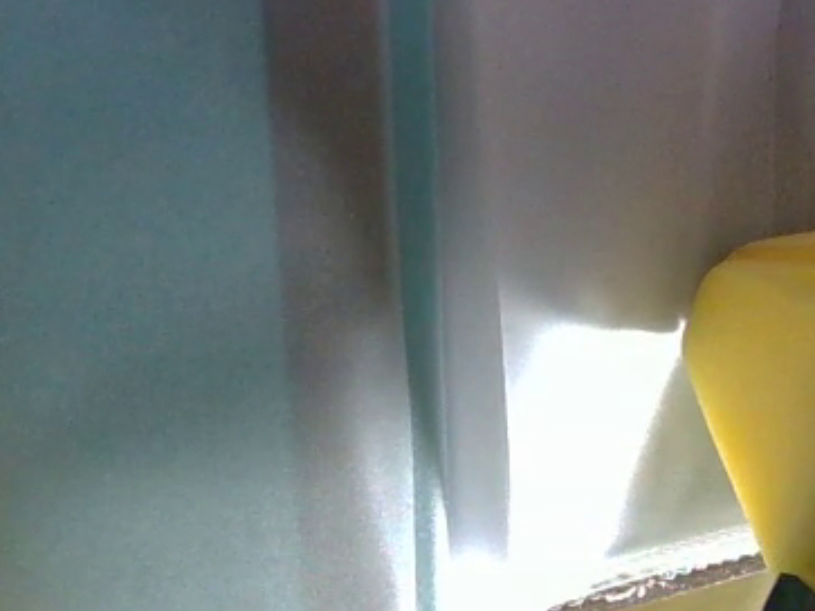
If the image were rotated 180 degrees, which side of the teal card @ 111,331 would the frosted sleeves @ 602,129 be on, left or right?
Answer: Left.
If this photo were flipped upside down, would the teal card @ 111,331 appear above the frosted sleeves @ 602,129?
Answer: Yes.
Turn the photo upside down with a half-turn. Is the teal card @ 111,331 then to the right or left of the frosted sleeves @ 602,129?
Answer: Right.
